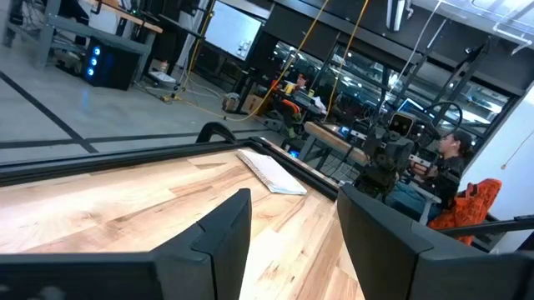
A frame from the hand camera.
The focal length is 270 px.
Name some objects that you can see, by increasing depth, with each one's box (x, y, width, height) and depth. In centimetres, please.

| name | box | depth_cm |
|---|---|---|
| wooden workbench | [0, 151, 363, 149] | 45.6 |
| office chair | [195, 122, 42, 22] | 74.0 |
| black computer tower | [82, 38, 58, 52] | 298.0 |
| large display screen | [205, 1, 56, 59] | 467.3 |
| cardboard box | [242, 94, 30, 22] | 495.5 |

